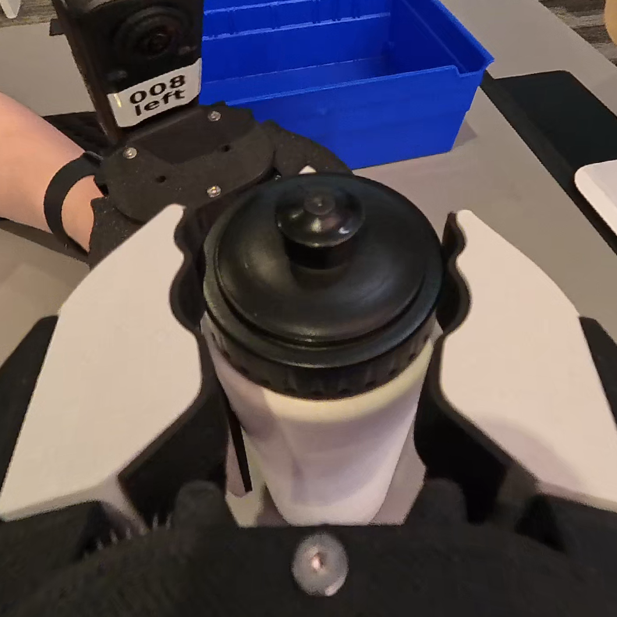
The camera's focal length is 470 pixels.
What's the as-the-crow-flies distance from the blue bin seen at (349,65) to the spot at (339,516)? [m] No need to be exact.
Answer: My estimate is 0.49 metres.
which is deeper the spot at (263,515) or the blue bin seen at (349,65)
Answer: The blue bin seen at (349,65) is the farther one.
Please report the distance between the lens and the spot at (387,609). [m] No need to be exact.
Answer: Somewhere near 0.05 metres.
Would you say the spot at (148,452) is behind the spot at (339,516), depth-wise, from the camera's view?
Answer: Nope
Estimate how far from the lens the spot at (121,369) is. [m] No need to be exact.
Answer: 0.08 metres.
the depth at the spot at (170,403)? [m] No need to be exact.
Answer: Roughly 0.08 metres from the viewpoint.
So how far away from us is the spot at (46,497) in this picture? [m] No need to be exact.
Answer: Maybe 0.07 metres.
